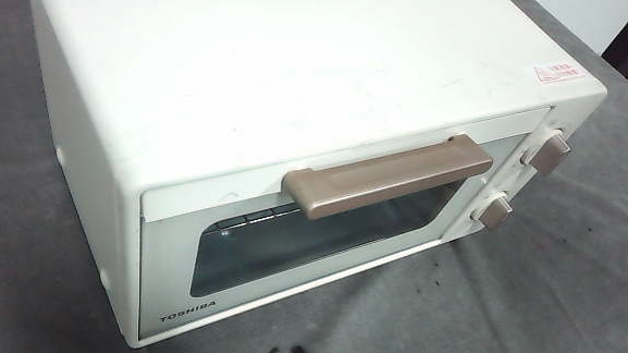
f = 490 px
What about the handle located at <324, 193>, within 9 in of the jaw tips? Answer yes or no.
Yes.
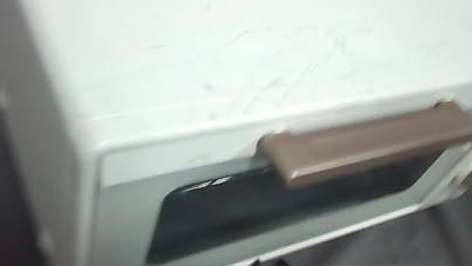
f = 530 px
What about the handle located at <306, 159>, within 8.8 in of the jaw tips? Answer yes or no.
Yes.
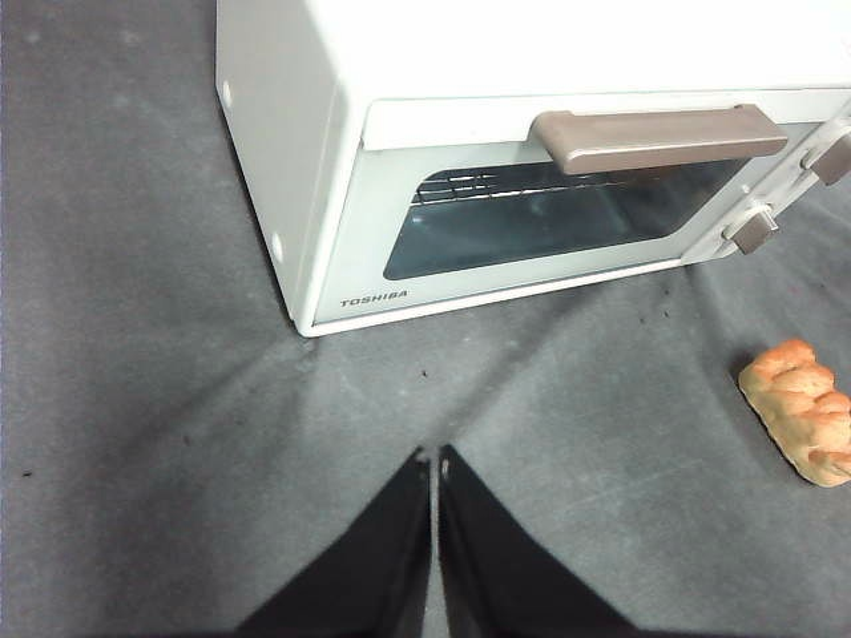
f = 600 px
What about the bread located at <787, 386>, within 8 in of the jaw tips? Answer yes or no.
No.
